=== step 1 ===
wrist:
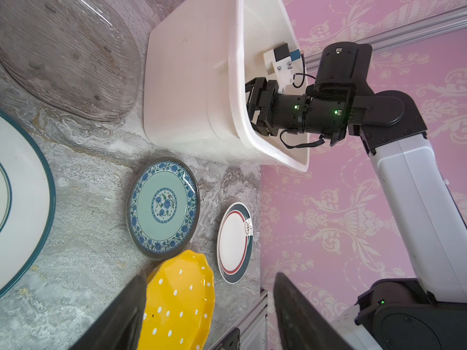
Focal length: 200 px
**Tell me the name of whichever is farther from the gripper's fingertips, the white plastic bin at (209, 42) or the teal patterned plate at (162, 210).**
the teal patterned plate

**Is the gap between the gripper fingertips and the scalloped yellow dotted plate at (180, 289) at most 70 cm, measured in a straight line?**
yes

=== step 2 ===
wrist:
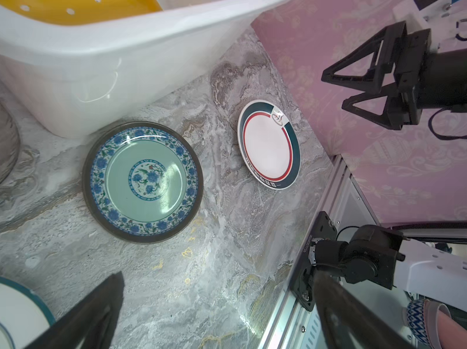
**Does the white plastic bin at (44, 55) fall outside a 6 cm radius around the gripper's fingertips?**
yes

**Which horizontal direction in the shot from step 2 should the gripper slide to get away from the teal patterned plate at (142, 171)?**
right

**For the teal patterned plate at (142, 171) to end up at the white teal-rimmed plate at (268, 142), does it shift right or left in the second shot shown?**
right

